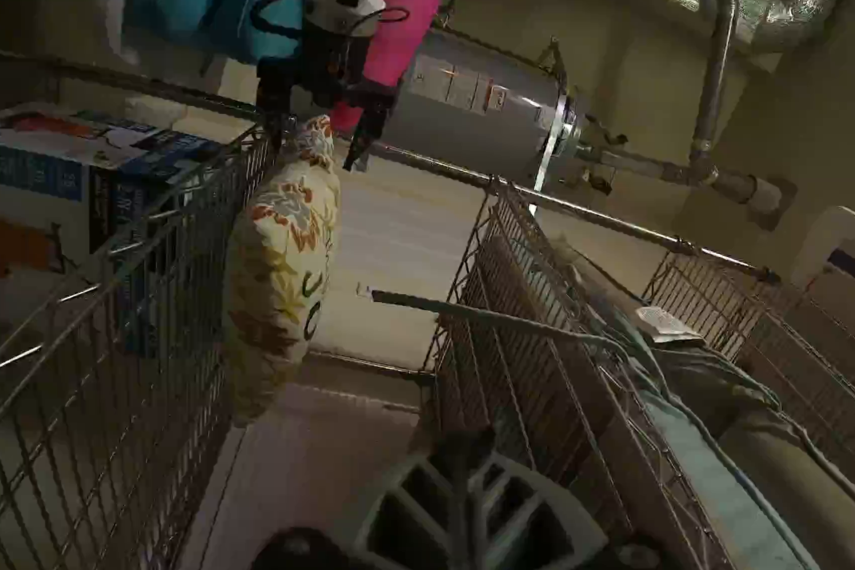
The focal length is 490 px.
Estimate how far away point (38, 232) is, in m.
0.495
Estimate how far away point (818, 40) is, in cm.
229.5
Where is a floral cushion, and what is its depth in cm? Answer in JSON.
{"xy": [285, 234], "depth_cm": 48.2}
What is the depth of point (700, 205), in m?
3.028
